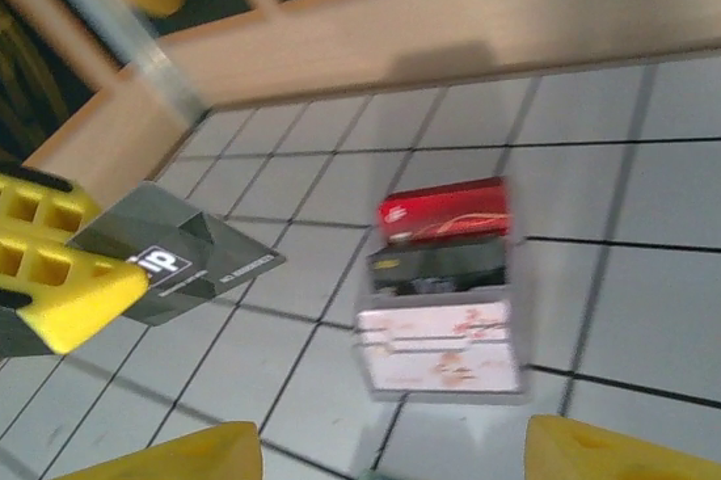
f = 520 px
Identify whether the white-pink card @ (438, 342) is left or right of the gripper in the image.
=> right
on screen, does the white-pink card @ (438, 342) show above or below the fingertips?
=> above
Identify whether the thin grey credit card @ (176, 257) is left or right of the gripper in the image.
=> left
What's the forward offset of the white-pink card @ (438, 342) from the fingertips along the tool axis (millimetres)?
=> 191 millimetres
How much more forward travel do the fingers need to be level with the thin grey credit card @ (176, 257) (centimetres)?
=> 9.1 centimetres
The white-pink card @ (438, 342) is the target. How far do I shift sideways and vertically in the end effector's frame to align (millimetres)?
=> 34 millimetres right / 116 millimetres down
